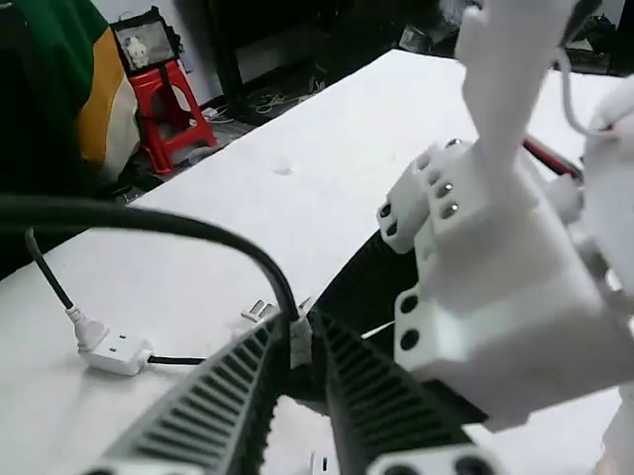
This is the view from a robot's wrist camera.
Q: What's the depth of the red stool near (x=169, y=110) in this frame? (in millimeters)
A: approximately 1802 millimeters
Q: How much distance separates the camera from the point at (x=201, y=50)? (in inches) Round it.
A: approximately 80 inches
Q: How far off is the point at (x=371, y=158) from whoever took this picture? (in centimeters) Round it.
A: approximately 51 centimeters
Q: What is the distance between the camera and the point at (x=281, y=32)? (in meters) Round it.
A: approximately 2.25 meters
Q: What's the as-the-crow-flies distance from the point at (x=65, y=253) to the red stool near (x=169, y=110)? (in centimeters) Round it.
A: approximately 147 centimeters
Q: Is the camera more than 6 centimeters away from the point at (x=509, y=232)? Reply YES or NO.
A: YES
